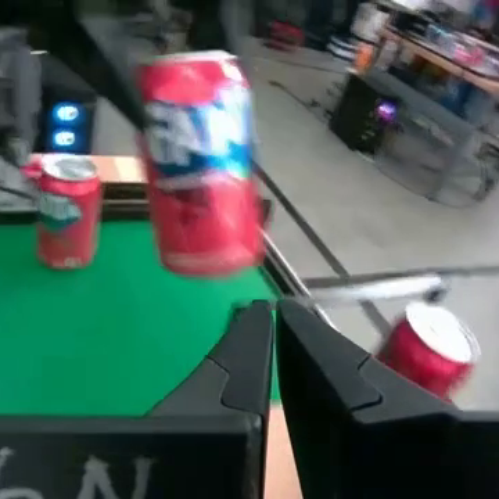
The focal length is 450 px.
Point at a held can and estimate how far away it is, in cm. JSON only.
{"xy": [200, 158], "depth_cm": 23.0}
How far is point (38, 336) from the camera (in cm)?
44.1
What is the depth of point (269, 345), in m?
0.079
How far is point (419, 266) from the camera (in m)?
2.387
